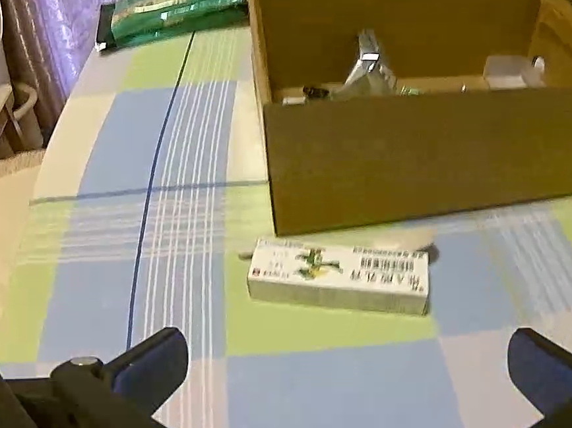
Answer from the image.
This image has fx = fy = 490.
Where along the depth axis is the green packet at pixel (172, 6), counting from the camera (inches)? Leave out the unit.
23.0

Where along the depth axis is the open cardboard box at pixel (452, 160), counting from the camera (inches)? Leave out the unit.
14.5

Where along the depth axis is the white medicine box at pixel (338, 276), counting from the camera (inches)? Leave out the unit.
13.3

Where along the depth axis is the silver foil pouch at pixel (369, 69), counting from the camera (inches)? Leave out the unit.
16.4

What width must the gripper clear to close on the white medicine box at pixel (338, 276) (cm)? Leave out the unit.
4.5

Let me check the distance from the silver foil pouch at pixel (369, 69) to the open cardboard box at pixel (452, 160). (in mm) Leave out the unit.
116

